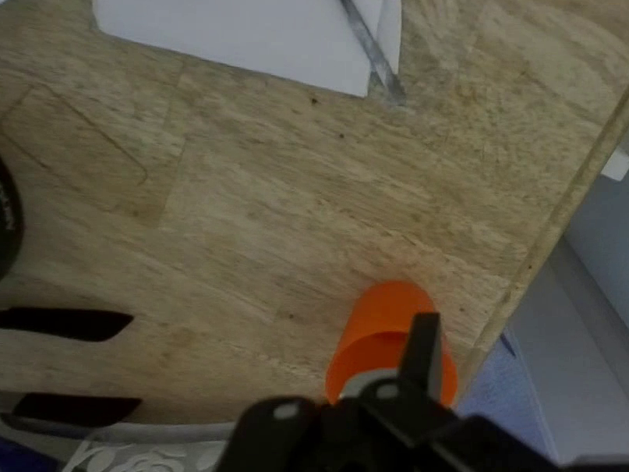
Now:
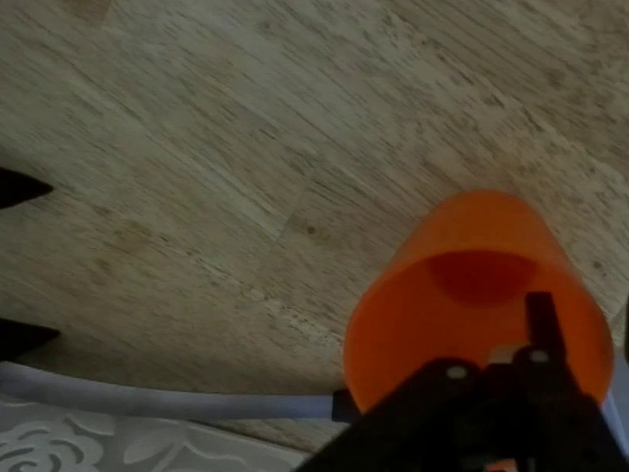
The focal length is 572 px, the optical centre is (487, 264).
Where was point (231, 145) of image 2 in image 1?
[238, 277]
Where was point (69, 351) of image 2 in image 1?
[148, 409]
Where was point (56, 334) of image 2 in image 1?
[139, 401]
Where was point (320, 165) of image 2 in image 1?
[292, 280]
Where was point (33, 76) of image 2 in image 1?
[117, 258]
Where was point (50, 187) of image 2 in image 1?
[131, 317]
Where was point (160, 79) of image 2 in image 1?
[193, 249]
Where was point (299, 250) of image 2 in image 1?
[286, 327]
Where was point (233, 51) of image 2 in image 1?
[234, 229]
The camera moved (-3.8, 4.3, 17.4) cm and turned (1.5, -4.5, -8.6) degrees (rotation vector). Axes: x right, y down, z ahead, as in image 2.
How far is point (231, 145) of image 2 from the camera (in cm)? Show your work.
In image 1: (238, 277)
Lens distortion: small
Without the rotation = (238, 277) rotated by (-1.5, 4.5, 8.6) degrees = (289, 258)
Disparity in y = 258 - 145 = 113 px
Pixels from centre = 258 - 264 = -6 px
Depth = (focal length × move down - pixels from centre × move ahead) / disparity = (572 × 4.3 - (-6) × 17.4) / 113 = (2459.6 - (-104.4)) / 113 = 2564 / 113 = 22.7 cm
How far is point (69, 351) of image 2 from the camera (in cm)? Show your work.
In image 1: (148, 409)
Lens distortion: small
Without the rotation = (148, 409) rotated by (-1.5, 4.5, 8.6) degrees = (186, 371)
Disparity in x = 186 - 69 = 117 px
Pixels from centre = 186 - 487 = -301 px
Depth = (focal length × move right - pixels from centre × move ahead) / disparity = (572 × (-3.8) - (-301) × 17.4) / 117 = (-2173.6 - (-5237.4)) / 117 = 3063.8 / 117 = 26.2 cm
